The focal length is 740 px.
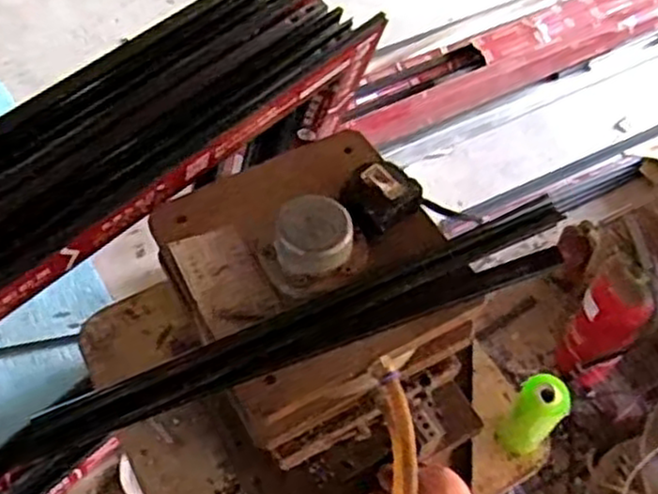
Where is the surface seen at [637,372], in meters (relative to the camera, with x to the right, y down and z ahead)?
(0.700, 0.284, 1.699)

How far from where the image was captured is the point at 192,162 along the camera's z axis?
2.153ft

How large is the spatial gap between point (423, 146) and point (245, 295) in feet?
5.34

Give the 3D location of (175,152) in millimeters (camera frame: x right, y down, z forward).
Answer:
(-134, -83, 643)

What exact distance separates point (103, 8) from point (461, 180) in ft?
4.42

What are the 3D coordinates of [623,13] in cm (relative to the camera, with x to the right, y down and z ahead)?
(94.1, -74.5, 239.1)

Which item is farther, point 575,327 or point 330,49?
point 575,327

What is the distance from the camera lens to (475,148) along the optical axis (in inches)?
82.86

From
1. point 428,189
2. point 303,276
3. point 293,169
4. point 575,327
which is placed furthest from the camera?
point 428,189

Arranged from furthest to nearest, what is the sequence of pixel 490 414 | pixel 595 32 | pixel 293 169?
pixel 595 32, pixel 490 414, pixel 293 169

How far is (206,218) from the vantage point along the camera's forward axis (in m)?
0.64

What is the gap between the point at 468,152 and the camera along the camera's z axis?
2098 mm

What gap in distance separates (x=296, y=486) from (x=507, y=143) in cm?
160.2

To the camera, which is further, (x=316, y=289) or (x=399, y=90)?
(x=399, y=90)

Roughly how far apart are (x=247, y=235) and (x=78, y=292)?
1.35 metres

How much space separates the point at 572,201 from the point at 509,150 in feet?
0.84

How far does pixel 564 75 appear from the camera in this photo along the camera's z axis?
2356 millimetres

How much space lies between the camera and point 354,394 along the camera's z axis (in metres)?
0.58

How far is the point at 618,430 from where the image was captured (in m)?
1.76

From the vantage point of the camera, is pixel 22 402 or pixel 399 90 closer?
pixel 22 402

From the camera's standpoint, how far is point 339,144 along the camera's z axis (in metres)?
0.69

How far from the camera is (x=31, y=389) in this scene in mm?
1778

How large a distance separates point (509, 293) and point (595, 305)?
1.053ft
